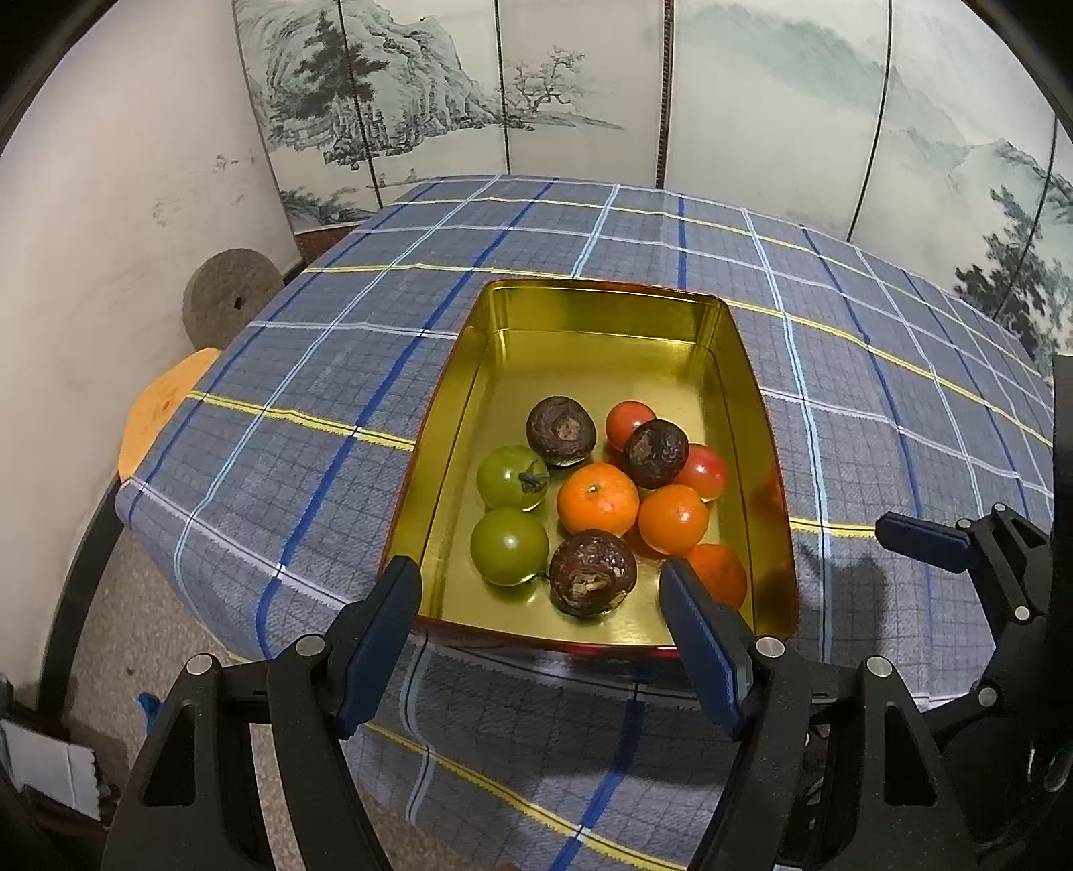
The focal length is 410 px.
Prompt: Cropping in from just one edge, from which edge, top or bottom, would the round green fruit @ (x=508, y=543) survive longer than the round grey disc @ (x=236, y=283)?
Response: Top

Prompt: A graduated filter darkens the photo progressively toward its bottom edge. Which of the round grey disc or the round green fruit @ (x=508, y=543) gets darkened more?
Response: The round green fruit

Prompt: Stitching this image onto the left end of a panorama, would the round grey disc sit nearer the stitch line than the far edge?
Response: No

Prompt: If this photo were rotated 180 degrees, which side of the round grey disc would the round green fruit @ (x=508, y=543) be on: right or left?
Response: Left

Prompt: In a depth map where nearer surfaces are rendered brighter, which of the round grey disc or the round green fruit @ (x=508, y=543) would appear brighter?
Response: The round green fruit

